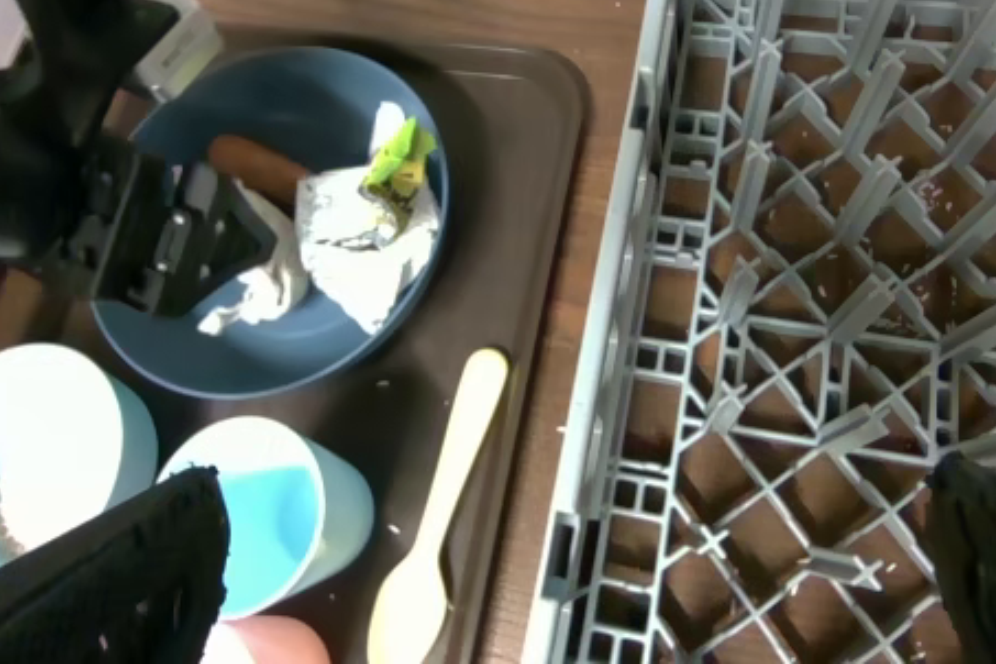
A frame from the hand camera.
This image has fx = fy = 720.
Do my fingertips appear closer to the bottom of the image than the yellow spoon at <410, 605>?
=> Nope.
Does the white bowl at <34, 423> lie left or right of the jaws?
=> left
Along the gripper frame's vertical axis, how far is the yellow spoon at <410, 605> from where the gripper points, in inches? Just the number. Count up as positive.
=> -8.5
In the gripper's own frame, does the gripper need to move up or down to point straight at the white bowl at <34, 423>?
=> down
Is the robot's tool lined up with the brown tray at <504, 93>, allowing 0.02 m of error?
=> Nope.
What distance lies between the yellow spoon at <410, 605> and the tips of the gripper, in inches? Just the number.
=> 11.1
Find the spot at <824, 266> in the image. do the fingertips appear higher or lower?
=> Lower.
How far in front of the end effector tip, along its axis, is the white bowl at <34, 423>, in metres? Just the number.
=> 0.243
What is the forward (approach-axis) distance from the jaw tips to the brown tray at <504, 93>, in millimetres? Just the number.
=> 370
